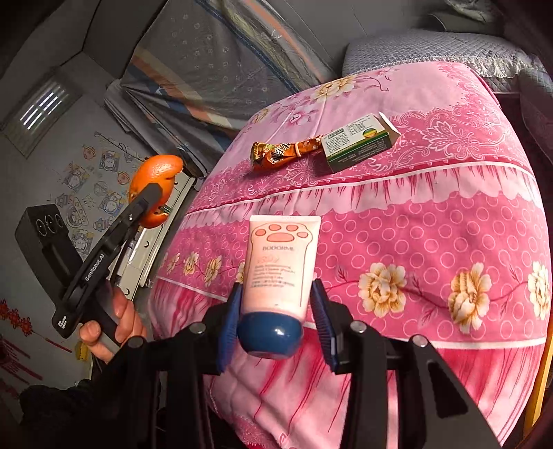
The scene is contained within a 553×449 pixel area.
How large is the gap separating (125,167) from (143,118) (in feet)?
1.996

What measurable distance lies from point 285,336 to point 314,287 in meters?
0.031

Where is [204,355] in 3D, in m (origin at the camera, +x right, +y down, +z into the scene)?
(-0.026, 0.044, 0.066)

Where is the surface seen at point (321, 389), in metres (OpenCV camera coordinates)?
(0.039, 0.132, 0.144)

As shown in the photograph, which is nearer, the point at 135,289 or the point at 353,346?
the point at 353,346

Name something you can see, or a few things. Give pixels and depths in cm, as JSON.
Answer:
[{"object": "snack wrapper", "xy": [280, 154], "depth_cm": 34.7}, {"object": "green medicine box", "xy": [356, 143], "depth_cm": 25.3}, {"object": "paw-print cream tube", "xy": [280, 263], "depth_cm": 11.6}]

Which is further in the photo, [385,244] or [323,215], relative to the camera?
[323,215]

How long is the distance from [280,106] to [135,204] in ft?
1.800

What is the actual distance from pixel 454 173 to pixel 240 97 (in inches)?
64.67

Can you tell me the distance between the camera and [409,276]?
0.503 ft

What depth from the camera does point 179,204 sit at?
7.767 feet

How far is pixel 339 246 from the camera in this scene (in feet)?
0.717

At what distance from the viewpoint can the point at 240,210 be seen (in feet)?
1.261

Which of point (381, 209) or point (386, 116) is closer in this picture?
point (381, 209)

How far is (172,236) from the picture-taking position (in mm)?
2174

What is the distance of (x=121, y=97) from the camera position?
4.930ft

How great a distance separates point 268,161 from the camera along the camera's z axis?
0.358 m

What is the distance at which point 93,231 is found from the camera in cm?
165.5
